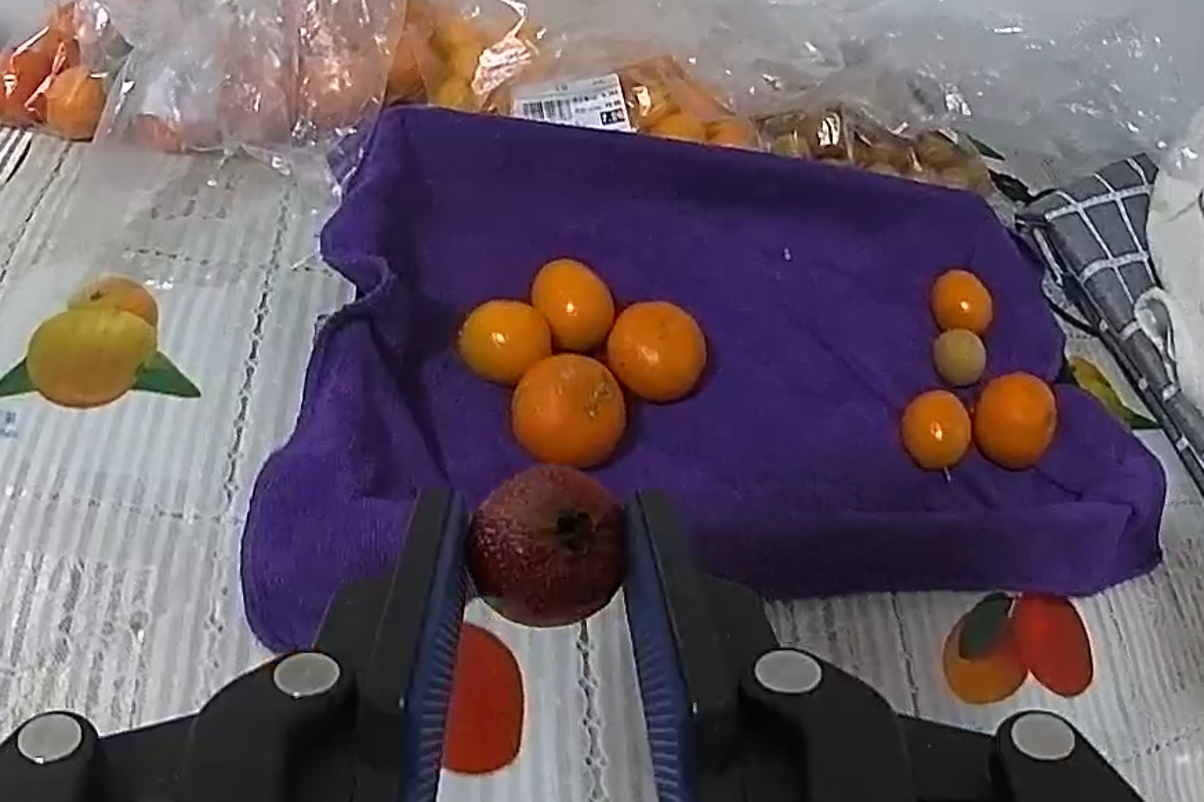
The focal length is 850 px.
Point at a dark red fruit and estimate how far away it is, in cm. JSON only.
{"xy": [550, 541], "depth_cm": 11.1}
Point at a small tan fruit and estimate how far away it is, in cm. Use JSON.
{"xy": [960, 359], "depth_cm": 36.1}
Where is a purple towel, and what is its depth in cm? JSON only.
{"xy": [778, 224], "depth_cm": 42.1}
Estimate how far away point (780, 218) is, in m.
0.421
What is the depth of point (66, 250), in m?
0.333
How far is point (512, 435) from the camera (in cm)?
31.2
